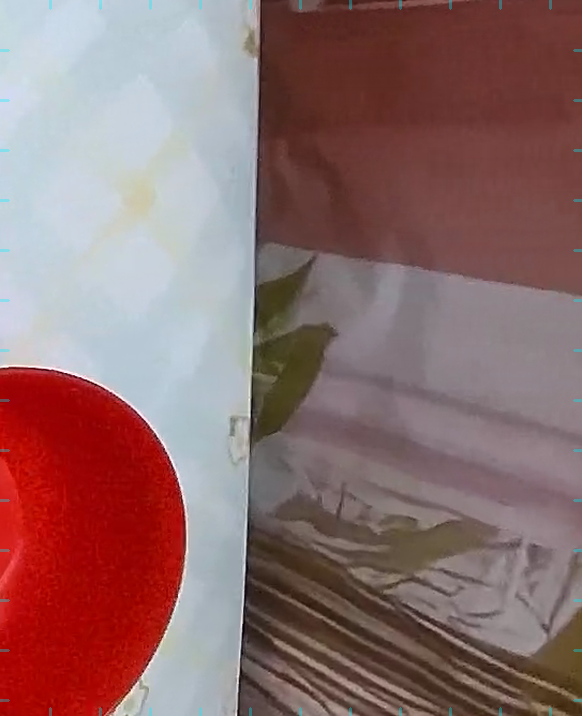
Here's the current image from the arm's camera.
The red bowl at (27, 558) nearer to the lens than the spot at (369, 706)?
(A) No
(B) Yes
B
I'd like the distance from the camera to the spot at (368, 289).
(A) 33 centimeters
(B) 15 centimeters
A
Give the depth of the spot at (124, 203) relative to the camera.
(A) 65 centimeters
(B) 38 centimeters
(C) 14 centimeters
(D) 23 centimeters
D
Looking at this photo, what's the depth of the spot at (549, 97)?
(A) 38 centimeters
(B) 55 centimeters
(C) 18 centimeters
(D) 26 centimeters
D
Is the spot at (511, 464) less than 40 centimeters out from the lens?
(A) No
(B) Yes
B
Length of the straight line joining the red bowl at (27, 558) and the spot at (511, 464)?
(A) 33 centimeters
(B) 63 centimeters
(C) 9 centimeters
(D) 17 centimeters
D
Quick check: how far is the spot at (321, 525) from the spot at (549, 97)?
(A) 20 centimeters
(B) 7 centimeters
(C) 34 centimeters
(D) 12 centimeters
A
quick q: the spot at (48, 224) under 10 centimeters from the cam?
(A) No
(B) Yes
A
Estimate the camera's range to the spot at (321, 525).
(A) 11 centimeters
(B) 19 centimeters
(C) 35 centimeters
C
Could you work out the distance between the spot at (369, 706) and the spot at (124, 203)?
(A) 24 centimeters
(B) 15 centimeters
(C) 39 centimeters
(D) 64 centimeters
A
